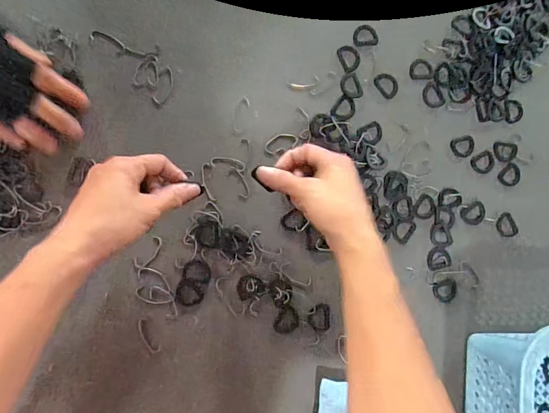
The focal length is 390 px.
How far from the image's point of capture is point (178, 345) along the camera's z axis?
15.59 inches

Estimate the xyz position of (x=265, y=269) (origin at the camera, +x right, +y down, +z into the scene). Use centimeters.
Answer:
(-1.0, 6.7, 41.6)

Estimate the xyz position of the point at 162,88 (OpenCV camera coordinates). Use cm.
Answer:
(-11.8, -12.4, 40.8)

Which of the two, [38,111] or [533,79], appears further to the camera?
[533,79]

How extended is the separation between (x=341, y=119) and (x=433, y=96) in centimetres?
11.8

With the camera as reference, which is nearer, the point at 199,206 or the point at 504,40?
the point at 199,206

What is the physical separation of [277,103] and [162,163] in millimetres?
154

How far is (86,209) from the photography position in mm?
276

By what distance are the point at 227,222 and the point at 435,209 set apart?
0.240 m

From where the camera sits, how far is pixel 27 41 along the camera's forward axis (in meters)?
0.382

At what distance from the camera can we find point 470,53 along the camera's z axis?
46.5 centimetres

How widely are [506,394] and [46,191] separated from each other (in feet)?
1.579

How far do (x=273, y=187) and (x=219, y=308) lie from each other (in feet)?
0.474

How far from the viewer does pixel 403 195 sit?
17.55 inches

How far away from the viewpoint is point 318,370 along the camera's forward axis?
1.369 feet

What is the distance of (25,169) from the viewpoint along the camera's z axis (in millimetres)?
373

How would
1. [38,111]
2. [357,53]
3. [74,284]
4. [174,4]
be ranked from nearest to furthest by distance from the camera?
[74,284] < [38,111] < [174,4] < [357,53]

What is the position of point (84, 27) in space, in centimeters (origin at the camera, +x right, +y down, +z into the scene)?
(-19.4, -18.3, 39.7)

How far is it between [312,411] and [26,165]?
38.2 cm

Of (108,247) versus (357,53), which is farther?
(357,53)

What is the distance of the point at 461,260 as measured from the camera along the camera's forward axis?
1.503ft

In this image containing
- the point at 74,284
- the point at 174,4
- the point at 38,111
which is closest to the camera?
the point at 74,284

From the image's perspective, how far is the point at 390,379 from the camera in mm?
256
